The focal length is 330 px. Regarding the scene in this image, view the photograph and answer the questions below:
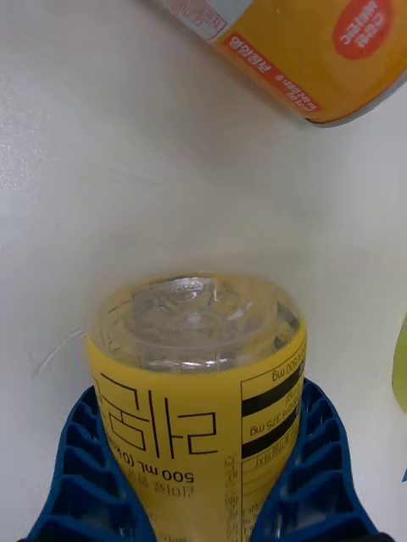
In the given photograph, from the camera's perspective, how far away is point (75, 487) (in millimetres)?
86

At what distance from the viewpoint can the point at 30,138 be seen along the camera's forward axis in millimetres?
102

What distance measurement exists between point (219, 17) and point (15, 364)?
128 mm

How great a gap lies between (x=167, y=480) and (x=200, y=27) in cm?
12.2

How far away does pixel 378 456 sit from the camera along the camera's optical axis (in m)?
0.235

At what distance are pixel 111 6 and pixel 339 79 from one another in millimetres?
71

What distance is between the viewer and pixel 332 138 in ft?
0.465

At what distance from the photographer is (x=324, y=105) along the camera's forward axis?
0.319ft

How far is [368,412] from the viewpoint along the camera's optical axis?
0.213 metres

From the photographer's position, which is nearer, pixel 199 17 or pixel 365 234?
pixel 199 17

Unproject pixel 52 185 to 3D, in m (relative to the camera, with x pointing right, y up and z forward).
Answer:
(-0.049, 0.028, 0.108)

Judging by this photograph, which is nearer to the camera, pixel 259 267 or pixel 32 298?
pixel 32 298

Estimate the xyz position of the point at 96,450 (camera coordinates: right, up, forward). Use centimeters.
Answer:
(-3.2, -5.4, 10.0)

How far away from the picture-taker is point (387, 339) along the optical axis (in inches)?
7.79

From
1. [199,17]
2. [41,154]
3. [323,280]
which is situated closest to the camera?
[199,17]

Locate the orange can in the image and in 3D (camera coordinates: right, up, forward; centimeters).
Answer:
(314, 52), at (2.8, 5.6, 8.3)

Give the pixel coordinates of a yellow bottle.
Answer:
(199,381)

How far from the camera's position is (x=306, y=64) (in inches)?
3.40
